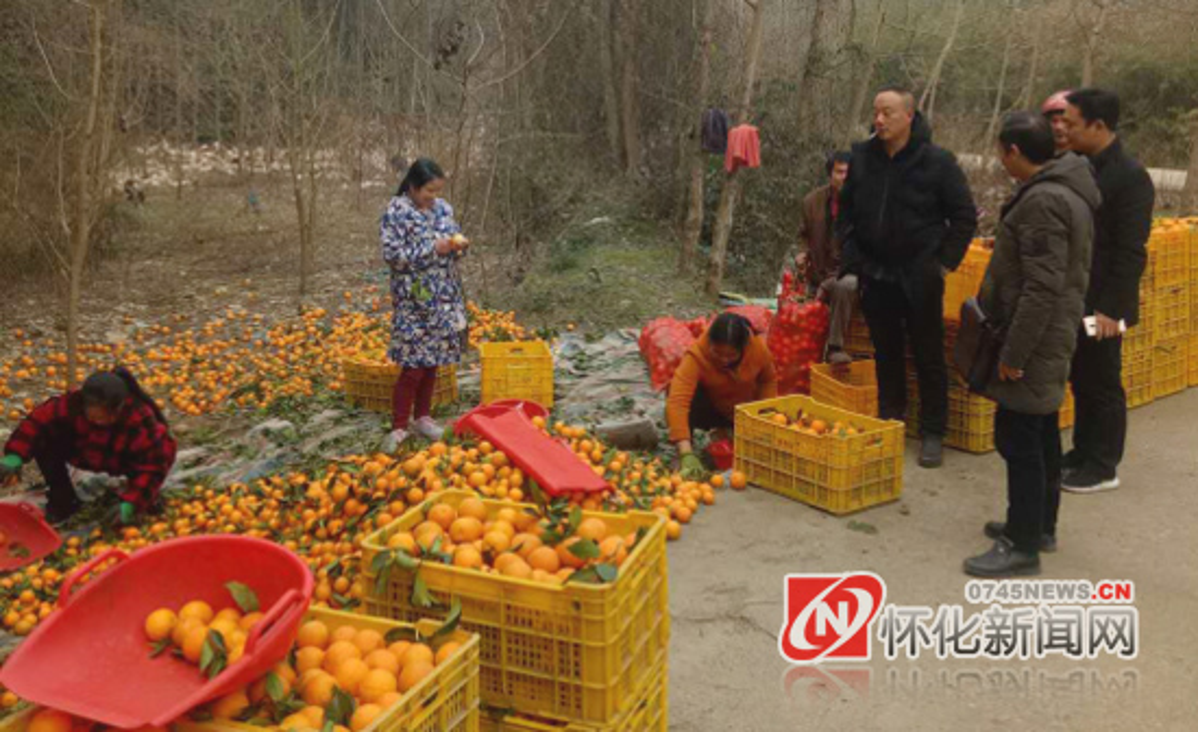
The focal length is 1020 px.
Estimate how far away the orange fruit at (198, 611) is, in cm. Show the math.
Edges: (179, 610), (214, 613)
True span ≈ 8.9 cm
Apparent span = √((214 - 179)² + (613 - 610)²) = 35 px
Depth = focal length · true span / apparent span = 1020 · 8.9 / 35 = 259.4 cm
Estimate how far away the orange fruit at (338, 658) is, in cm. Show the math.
Edges: (321, 667), (356, 645)
True span ≈ 9.6 cm
Apparent span = √((356 - 321)² + (667 - 645)²) = 41 px
Depth = focal length · true span / apparent span = 1020 · 9.6 / 41 = 238.8 cm
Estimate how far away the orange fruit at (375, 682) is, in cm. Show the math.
Edges: (359, 684), (397, 684)
True span ≈ 8.5 cm
Apparent span = 397 - 359 = 38 px
Depth = focal length · true span / apparent span = 1020 · 8.5 / 38 = 228.2 cm
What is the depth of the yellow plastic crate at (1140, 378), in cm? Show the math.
Edges: (1131, 348), (1134, 408)
True span ≈ 37.6 cm
Apparent span = √((1134 - 1131)² + (408 - 348)²) = 60 px
Depth = focal length · true span / apparent span = 1020 · 37.6 / 60 = 639.2 cm
